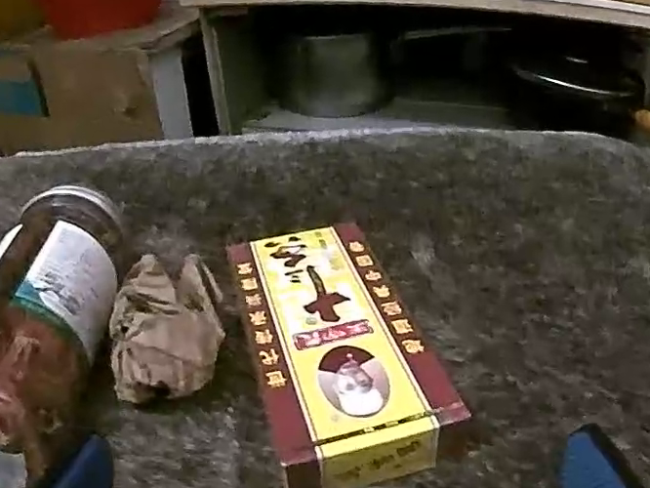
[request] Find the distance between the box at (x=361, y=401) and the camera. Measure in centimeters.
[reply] 18.2 cm
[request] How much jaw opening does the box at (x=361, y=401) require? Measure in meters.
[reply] 0.057 m
